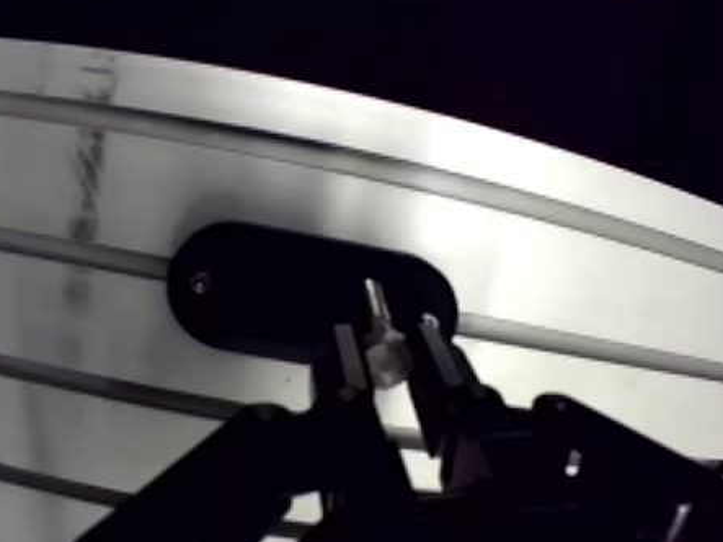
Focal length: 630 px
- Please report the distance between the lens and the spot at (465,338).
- approx. 9.5 in
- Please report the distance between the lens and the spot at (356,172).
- approx. 8.8 in
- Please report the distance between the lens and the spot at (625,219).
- approx. 9.5 in
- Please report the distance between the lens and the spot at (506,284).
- approx. 9.4 in
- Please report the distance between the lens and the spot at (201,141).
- approx. 8.4 in
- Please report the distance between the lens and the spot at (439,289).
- approx. 8.8 in
